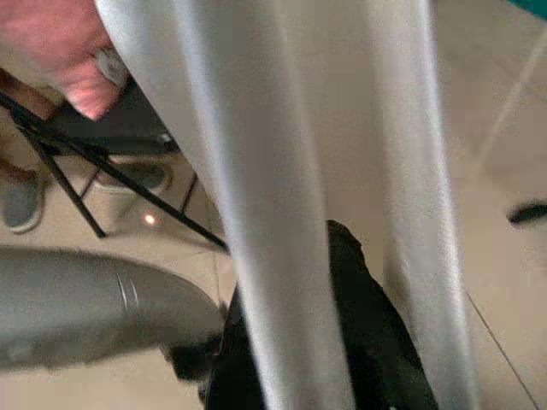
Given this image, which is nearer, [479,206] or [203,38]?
[203,38]

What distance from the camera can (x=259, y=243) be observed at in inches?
3.12

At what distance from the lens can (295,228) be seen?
8.1cm

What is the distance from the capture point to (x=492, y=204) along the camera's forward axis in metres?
0.849

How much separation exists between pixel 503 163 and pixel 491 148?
0.057 m

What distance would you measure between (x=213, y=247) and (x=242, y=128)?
2.834 feet

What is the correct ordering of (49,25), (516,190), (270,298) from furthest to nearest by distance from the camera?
(516,190) → (49,25) → (270,298)

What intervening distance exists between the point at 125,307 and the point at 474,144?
3.210ft

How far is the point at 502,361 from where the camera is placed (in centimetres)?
69.0

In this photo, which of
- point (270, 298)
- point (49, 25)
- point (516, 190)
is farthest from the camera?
point (516, 190)

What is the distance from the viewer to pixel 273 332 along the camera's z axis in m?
0.073

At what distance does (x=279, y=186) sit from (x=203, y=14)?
0.046 meters

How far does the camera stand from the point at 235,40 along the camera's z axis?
0.275ft

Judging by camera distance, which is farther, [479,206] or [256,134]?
[479,206]

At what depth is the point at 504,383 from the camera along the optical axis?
0.671m

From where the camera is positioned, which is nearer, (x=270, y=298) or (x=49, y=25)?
(x=270, y=298)

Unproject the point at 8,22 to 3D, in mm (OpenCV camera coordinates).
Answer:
(-475, -323, 616)

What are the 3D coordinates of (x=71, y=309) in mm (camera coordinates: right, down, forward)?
(-165, 87, 279)

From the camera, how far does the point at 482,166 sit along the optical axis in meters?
0.907

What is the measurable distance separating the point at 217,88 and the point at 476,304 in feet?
2.787

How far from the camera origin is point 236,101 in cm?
8.3

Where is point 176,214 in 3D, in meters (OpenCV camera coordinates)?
(-0.243, 0.031, 0.861)
